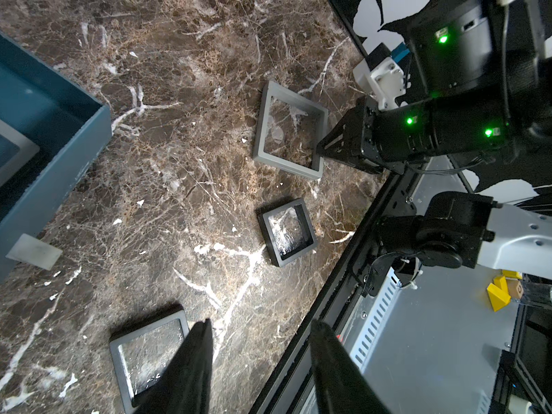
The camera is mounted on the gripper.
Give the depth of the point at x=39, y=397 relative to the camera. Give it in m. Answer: 0.198 m
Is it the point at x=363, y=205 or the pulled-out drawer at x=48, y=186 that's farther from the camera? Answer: the point at x=363, y=205
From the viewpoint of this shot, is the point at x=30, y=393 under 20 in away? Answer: yes
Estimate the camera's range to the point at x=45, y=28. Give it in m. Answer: 0.220 m
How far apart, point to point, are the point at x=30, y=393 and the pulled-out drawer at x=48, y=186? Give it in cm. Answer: 19.0 cm
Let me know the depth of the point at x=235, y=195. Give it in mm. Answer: 302 mm
